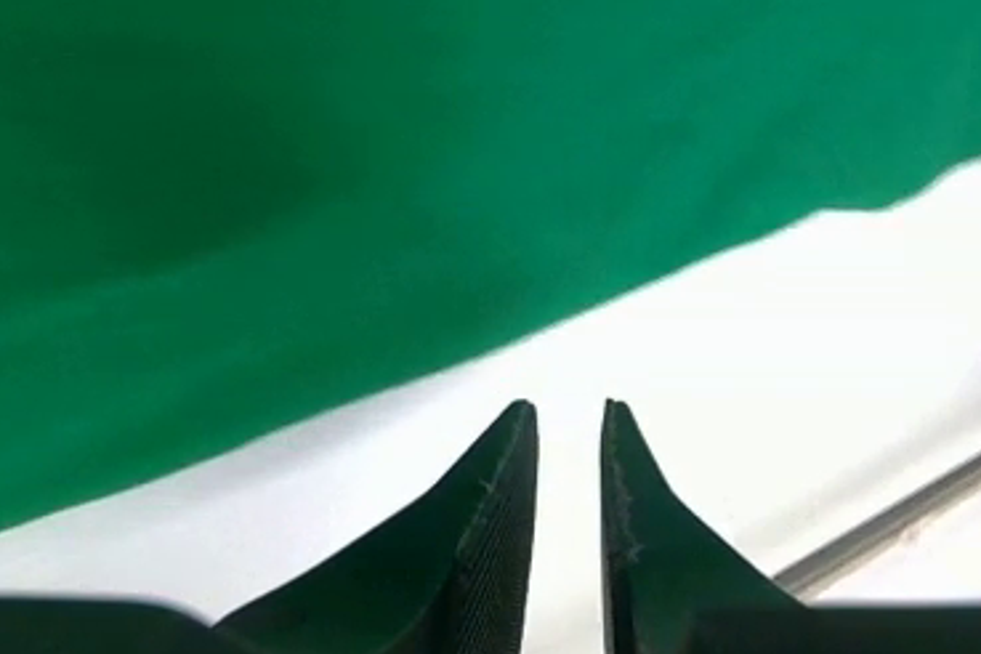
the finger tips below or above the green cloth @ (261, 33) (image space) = below
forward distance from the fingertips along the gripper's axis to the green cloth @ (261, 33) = 1.6in
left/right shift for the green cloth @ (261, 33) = 1.7in left
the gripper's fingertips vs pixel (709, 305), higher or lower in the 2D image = lower
